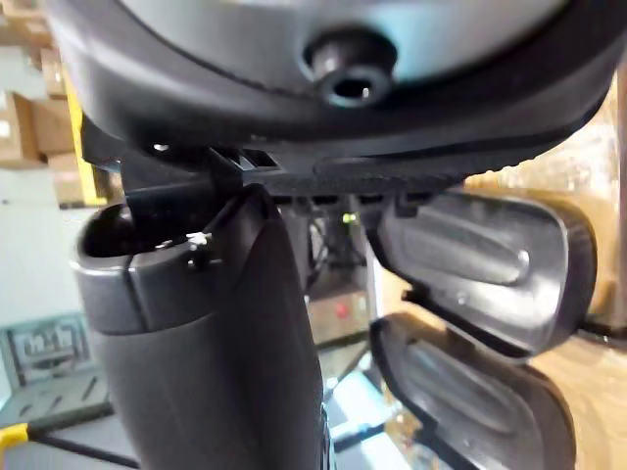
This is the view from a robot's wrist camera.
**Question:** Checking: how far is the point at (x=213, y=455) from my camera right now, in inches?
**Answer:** 2.4 inches

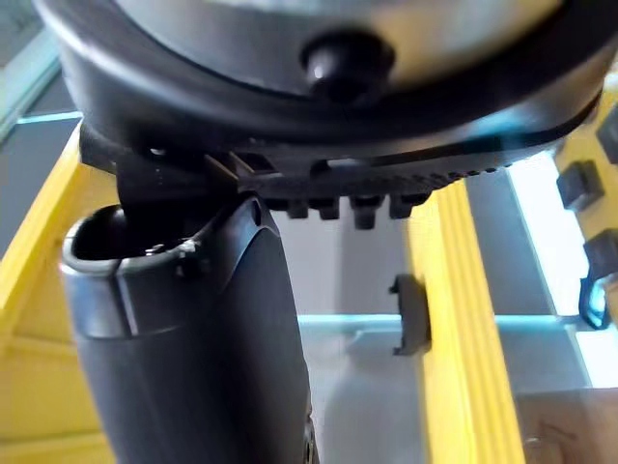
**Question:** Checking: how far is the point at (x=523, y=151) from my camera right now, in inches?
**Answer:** 2.7 inches

